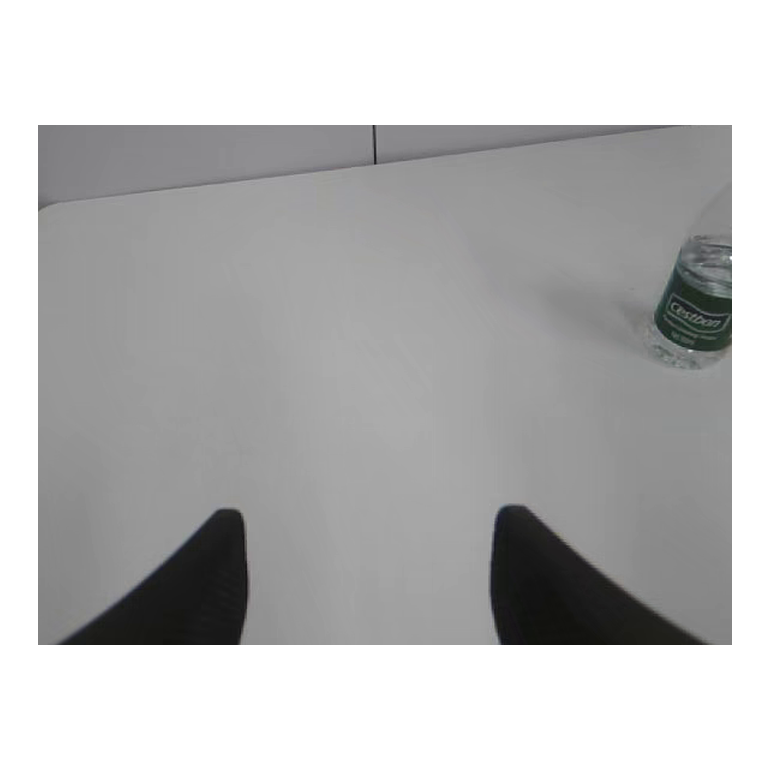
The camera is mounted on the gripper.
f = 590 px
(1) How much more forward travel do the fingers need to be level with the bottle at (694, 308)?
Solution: Approx. 31.4 cm
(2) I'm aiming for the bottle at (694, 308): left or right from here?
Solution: Right
